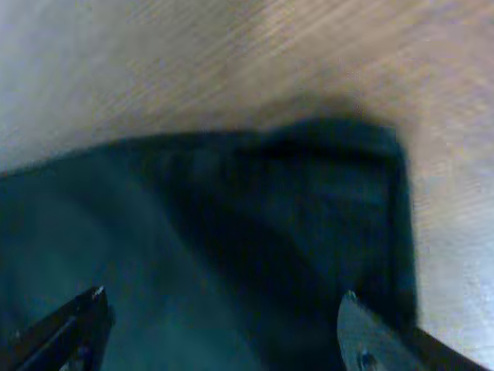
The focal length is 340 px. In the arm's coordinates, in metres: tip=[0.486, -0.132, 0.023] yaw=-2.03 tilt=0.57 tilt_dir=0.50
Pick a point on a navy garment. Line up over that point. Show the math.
Navy garment: pixel (228, 227)
Spot straight below the gripper: (256, 276)
Offset right in the picture ~ -0.010 m
Offset up in the picture ~ 0.015 m
Picture right, in the arm's axes = (cos(yaw), sin(yaw)) = (cos(-2.03), sin(-2.03)) = (-0.443, -0.896)
Picture up, in the arm's axes = (-sin(yaw), cos(yaw)) = (0.896, -0.443)
Move = offset right * picture right + offset up * picture up = -0.010 * (-0.443, -0.896) + 0.015 * (0.896, -0.443) = (0.018, 0.002) m
New position = tip + move = (0.486, -0.132) + (0.018, 0.002) = (0.504, -0.130) m
Distance to move = sqrt(0.018**2 + 0.002**2) = 0.018 m
Already lined up (within 0.02 m)? 0.018 < 0.02, so yes
